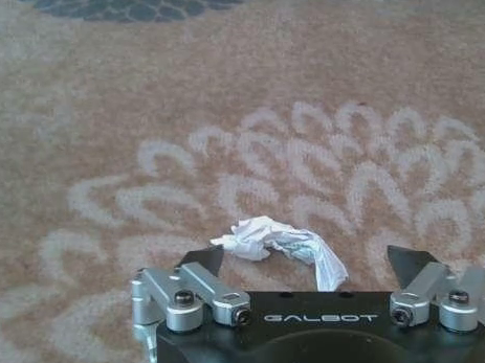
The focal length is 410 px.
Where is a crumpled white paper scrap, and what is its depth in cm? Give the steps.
Location: (276, 243)
Opposite edges: (232, 226), (348, 274)
Apparent span = √((348 - 232)² + (274 - 226)²) = 126 px
True span ≈ 7.3 cm
Distance = focal length · true span / apparent span = 410 · 7.3 / 126 = 23.8 cm
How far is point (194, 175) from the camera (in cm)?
29.6
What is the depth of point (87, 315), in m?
0.21
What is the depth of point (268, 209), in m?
0.27
